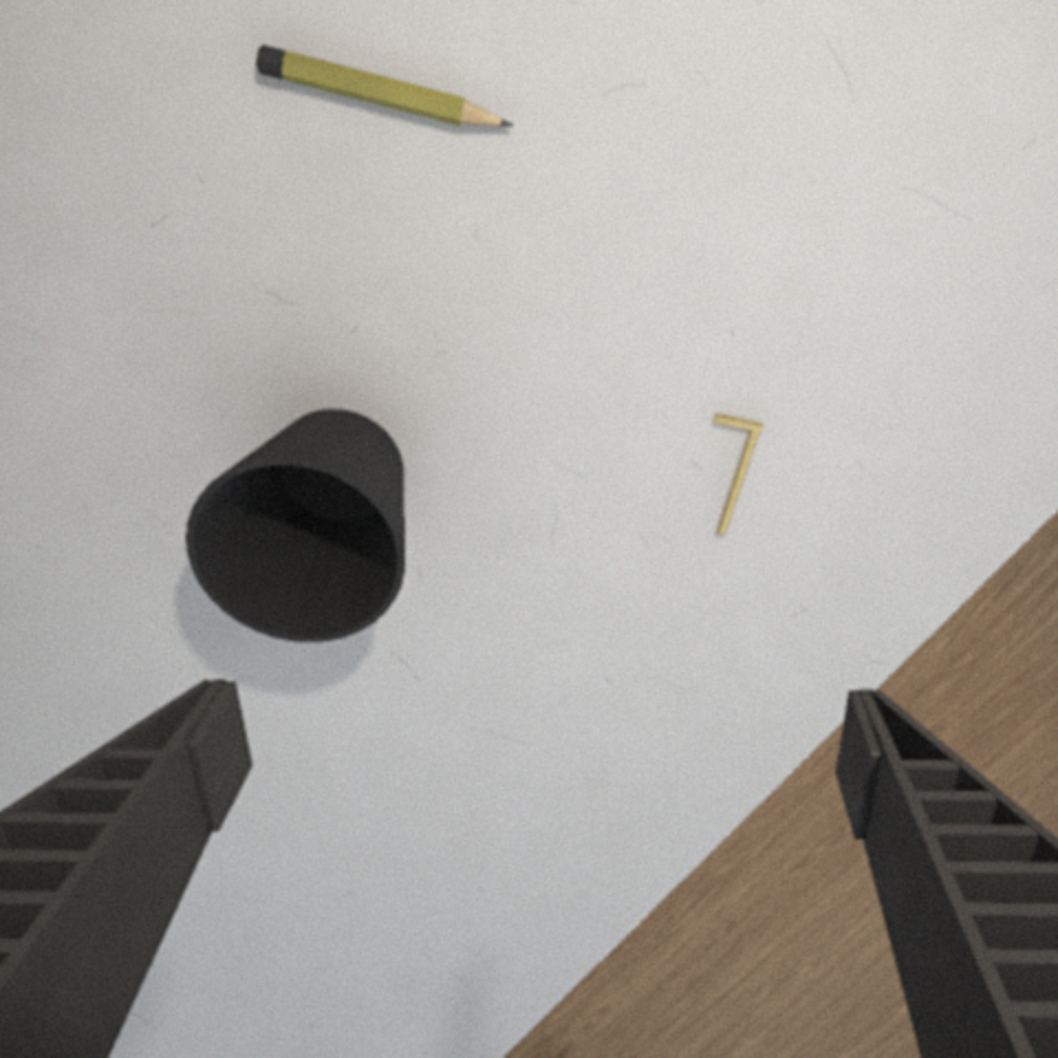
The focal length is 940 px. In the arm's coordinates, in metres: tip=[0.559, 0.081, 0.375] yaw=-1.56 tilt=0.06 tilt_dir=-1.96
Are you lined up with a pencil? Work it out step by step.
Pencil: at (373, 89)
Going straight down, the gripper lands at: (557, 272)
Gap right in the image ≈ -0.068 m
Gap up in the image ≈ 0.071 m
Image right, in the arm's axes = (cos(yaw), sin(yaw)) = (cos(-1.56), sin(-1.56)) = (0.011, -1.000)
Image up, in the arm's axes = (-sin(yaw), cos(yaw)) = (1.000, 0.011)
Move = gap right * image right + gap up * image up = -0.068 * (0.011, -1.000) + 0.071 * (1.000, 0.011) = (0.070, 0.069) m
Goal = tip + move = (0.559, 0.081) + (0.070, 0.069) = (0.629, 0.150) m
Distance to move = sqrt(0.070^2 + 0.069^2) = 0.098 m
Lined up (within 0.02 m)? 0.098 >= 0.02, so no
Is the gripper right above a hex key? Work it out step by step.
Hex key: at (743, 463)
Going straight down, the gripper lands at: (557, 272)
Gap right in the image ≈ 0.087 m
Gap up in the image ≈ -0.089 m
Image right, in the arm's axes = (cos(yaw), sin(yaw)) = (cos(-1.56), sin(-1.56)) = (0.011, -1.000)
Image up, in the arm's axes = (-sin(yaw), cos(yaw)) = (1.000, 0.011)
Move = gap right * image right + gap up * image up = 0.087 * (0.011, -1.000) + (-0.089) * (1.000, 0.011) = (-0.088, -0.088) m
Goal = tip + move = (0.559, 0.081) + (-0.088, -0.088) = (0.471, -0.007) m
Distance to move = sqrt((-0.088)^2 + (-0.088)^2) = 0.124 m
Lined up (within 0.02 m)? 0.124 >= 0.02, so no
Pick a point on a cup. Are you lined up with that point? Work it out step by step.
Cup: at (305, 530)
Going straight down, the gripper lands at: (557, 272)
Gap right in the image ≈ -0.118 m
Gap up in the image ≈ -0.115 m
Image right, in the arm's axes = (cos(yaw), sin(yaw)) = (cos(-1.56), sin(-1.56)) = (0.011, -1.000)
Image up, in the arm's axes = (-sin(yaw), cos(yaw)) = (1.000, 0.011)
Move = gap right * image right + gap up * image up = -0.118 * (0.011, -1.000) + (-0.115) * (1.000, 0.011) = (-0.116, 0.117) m
Goal = tip + move = (0.559, 0.081) + (-0.116, 0.117) = (0.443, 0.198) m
Distance to move = sqrt((-0.116)^2 + 0.117^2) = 0.165 m
Lined up (within 0.02 m)? 0.165 >= 0.02, so no
